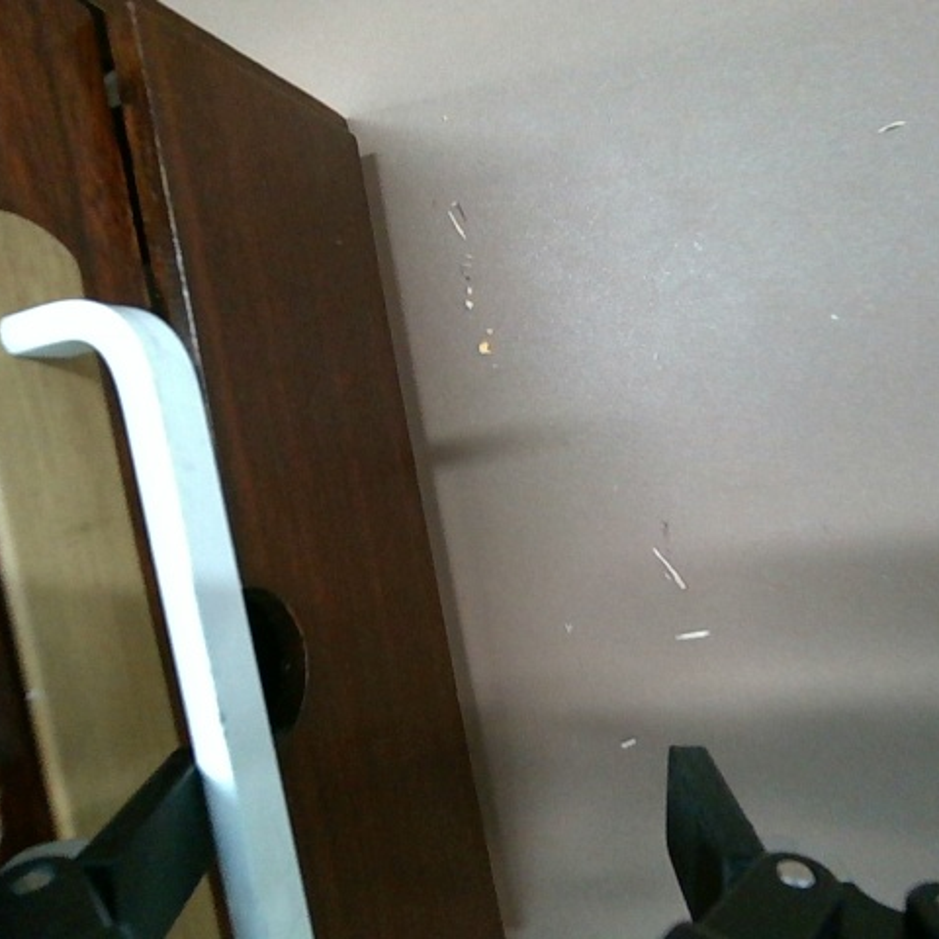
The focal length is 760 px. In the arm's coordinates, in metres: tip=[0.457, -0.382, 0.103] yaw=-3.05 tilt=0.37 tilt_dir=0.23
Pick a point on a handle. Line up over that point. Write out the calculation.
Handle: pixel (184, 568)
Spot straight below the gripper: (580, 609)
Offset right in the picture ≈ -0.029 m
Offset up in the picture ≈ 0.052 m
Picture right, in the arm's axes = (cos(yaw), sin(yaw)) = (cos(-3.05), sin(-3.05)) = (-0.996, -0.091)
Picture up, in the arm's axes = (-sin(yaw), cos(yaw)) = (0.091, -0.996)
Move = offset right × picture right + offset up × picture up = -0.029 × (-0.996, -0.091) + 0.052 × (0.091, -0.996) = (0.034, -0.049) m
New position = tip + move = (0.457, -0.382) + (0.034, -0.049) = (0.491, -0.431) m
Length of the move = √(0.034² + (-0.049)²) = 0.060 m
Lined up before the move (within 0.02 m)? 0.060 ≥ 0.02, so no
